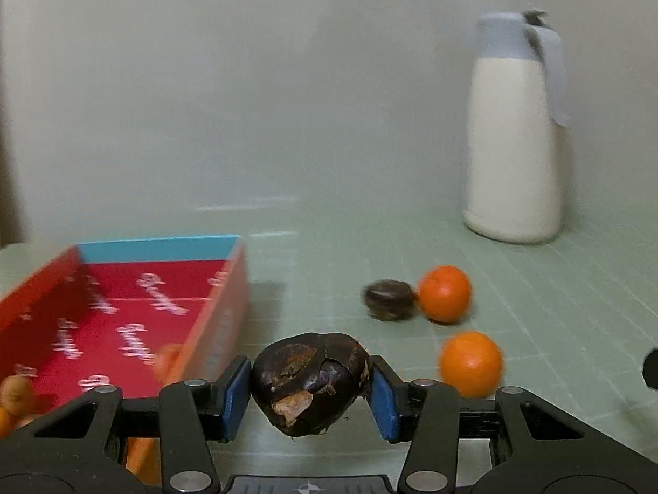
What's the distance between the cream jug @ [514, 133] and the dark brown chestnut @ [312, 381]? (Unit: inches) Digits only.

14.5

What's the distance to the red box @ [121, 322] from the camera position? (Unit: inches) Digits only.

12.1

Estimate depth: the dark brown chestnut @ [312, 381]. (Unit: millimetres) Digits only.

122

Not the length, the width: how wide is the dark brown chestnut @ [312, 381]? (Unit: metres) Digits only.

0.040

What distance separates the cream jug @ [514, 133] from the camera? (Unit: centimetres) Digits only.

36.5

